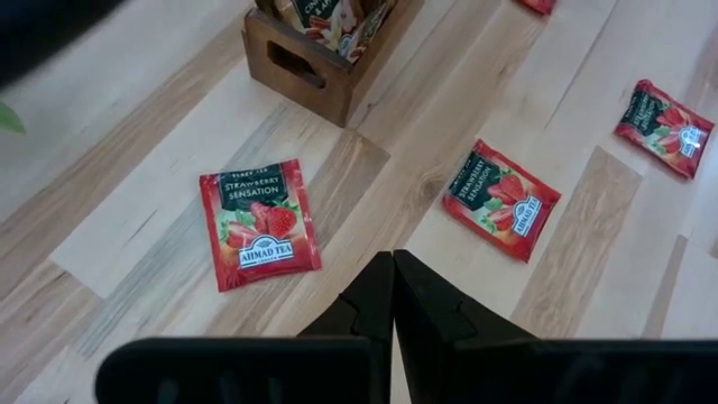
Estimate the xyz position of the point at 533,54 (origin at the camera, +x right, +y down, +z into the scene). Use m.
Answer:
(0.147, -0.129, 0.309)

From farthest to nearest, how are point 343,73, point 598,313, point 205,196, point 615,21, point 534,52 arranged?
point 615,21
point 534,52
point 598,313
point 205,196
point 343,73

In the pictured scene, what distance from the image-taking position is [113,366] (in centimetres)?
3.5

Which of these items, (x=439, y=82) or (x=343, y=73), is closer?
(x=343, y=73)

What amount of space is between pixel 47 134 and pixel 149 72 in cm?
7.4

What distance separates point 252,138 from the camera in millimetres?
251

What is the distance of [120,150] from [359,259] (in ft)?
0.563

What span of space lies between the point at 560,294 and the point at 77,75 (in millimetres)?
366

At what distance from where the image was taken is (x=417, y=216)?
256 mm

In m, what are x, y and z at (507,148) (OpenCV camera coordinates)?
(0.113, -0.044, 0.281)

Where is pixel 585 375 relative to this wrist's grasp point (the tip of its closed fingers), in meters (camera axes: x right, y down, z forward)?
(0.012, -0.002, -0.074)

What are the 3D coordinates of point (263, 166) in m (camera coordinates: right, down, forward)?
(-0.067, -0.026, 0.247)

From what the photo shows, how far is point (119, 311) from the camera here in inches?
8.35

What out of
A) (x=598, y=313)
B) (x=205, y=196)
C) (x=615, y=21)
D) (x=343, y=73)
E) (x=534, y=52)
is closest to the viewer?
(x=343, y=73)

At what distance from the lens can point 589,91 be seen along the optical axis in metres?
0.308

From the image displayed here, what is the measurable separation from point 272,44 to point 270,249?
0.407ft

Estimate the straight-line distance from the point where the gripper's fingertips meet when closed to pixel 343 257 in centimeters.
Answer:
13.4

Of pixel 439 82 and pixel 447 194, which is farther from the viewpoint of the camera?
pixel 439 82

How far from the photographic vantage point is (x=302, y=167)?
0.252 meters

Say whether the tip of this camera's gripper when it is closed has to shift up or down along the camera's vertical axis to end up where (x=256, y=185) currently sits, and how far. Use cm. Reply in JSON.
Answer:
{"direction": "up", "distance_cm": 3.2}

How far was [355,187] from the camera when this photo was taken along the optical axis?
254 mm

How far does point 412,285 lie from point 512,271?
20.2cm

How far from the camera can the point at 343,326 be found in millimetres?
63

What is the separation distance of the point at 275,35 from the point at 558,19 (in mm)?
264

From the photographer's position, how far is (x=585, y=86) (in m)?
0.309

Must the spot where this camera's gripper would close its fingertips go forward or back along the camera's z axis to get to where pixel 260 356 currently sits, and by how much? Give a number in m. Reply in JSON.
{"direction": "back", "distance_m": 0.075}
